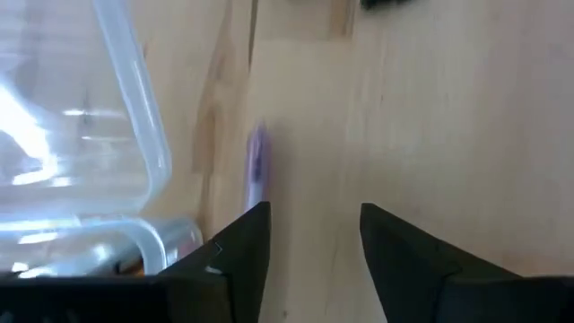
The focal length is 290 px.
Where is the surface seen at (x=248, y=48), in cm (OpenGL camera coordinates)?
(-1.8, 5.3, -13.2)

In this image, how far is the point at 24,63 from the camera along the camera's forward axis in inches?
6.13

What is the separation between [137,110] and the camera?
0.140 meters

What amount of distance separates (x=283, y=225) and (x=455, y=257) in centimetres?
7.1

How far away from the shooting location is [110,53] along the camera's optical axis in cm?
14.6

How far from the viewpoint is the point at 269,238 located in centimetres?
9.9

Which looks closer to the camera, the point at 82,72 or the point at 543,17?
the point at 543,17

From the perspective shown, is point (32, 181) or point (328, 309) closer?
point (328, 309)

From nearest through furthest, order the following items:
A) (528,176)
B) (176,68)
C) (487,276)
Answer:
(487,276), (528,176), (176,68)

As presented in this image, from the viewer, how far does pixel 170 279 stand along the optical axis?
0.036m

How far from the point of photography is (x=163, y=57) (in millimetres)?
140

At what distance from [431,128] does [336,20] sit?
6.1cm

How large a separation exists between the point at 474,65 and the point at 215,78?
0.359ft

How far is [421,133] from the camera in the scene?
0.380 ft

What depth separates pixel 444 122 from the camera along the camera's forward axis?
0.376 ft

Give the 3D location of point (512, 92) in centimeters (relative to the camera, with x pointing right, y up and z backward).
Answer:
(8.6, 2.8, -11.1)

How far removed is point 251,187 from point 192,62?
66mm

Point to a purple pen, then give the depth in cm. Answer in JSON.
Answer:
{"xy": [257, 168], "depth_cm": 12.8}
